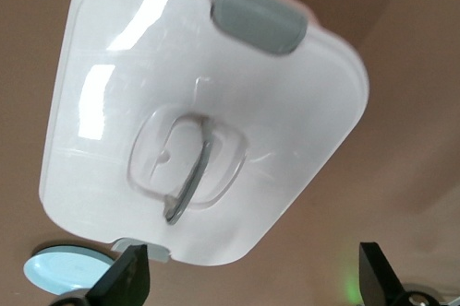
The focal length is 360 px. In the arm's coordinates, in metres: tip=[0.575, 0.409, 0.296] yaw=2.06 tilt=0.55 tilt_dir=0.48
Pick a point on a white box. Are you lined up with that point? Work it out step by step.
White box: pixel (257, 91)
Going straight down, the gripper lands at: (262, 83)
Gap right in the image ≈ -0.004 m
Gap up in the image ≈ -0.008 m
Image right, in the arm's axes = (cos(yaw), sin(yaw)) = (cos(2.06), sin(2.06)) = (-0.470, 0.883)
Image up, in the arm's axes = (-sin(yaw), cos(yaw)) = (-0.883, -0.470)
Move = gap right * image right + gap up * image up = -0.004 * (-0.470, 0.883) + (-0.008) * (-0.883, -0.470) = (0.009, 0.000) m
Target = tip + move = (0.575, 0.409) + (0.009, 0.000) = (0.584, 0.409) m
Distance to move = sqrt(0.009^2 + 0.000^2) = 0.009 m
Lined up (within 0.02 m)? 0.009 < 0.02, so yes
